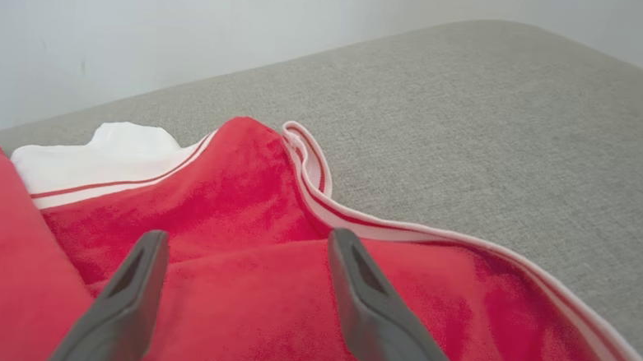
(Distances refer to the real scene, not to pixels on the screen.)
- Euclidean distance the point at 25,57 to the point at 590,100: 55.3 cm
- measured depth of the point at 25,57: 45.2 cm
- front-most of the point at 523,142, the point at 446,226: the point at 446,226
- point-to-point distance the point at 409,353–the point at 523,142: 18.9 cm
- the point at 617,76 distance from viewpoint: 29.6 cm
